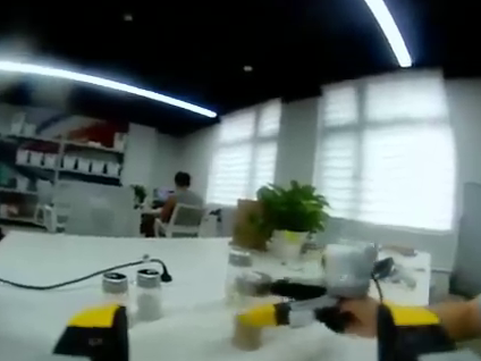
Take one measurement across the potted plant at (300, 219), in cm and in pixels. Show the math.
Physical size ≈ 32.2 cm
Opposite edges: (260, 221), (325, 218)
Apparent size = sqrt((325 - 260)^2 + (221 - 218)^2) = 65 px
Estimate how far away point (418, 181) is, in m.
2.01
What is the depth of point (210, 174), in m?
4.60
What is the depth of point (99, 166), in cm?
418.4
